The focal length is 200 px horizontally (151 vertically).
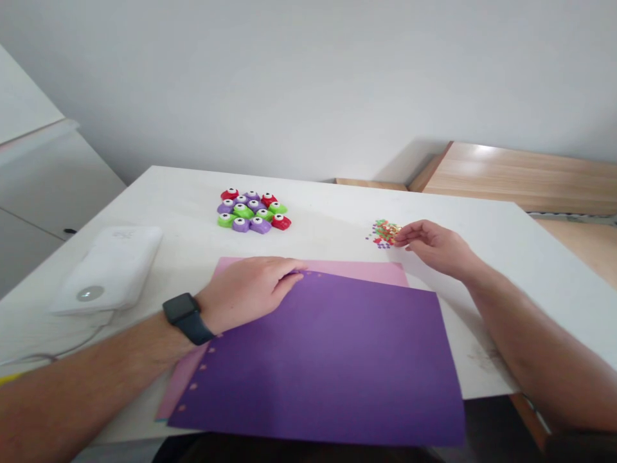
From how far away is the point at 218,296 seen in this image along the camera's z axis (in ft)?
0.699

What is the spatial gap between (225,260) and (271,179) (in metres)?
0.284

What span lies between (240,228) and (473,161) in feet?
3.631

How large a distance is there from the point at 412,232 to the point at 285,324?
27.4 cm

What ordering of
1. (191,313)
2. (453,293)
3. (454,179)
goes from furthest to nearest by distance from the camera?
(454,179) > (453,293) > (191,313)

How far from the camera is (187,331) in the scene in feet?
0.625

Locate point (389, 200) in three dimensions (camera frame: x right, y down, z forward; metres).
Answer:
(0.207, -0.106, 0.494)

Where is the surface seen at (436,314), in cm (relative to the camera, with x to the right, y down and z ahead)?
(19.3, 16.4, 28.7)

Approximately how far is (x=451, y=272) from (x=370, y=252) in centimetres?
13.1

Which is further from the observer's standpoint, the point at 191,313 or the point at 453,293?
the point at 453,293

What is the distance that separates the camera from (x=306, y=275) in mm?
306

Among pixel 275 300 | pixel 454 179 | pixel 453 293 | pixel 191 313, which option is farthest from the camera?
pixel 454 179

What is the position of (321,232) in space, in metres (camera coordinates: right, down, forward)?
(0.026, 0.003, 0.385)

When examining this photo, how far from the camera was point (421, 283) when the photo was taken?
12.68 inches

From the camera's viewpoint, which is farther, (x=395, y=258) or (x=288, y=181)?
(x=288, y=181)

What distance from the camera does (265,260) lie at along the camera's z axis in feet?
0.802

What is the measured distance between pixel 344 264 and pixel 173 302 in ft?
0.755

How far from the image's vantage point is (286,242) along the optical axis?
357 mm

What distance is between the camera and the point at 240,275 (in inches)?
8.81

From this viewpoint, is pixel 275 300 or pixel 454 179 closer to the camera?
pixel 275 300

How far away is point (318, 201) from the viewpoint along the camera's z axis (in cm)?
45.3

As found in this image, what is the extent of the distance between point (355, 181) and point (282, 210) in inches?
29.73

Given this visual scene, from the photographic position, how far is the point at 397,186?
1.029 metres
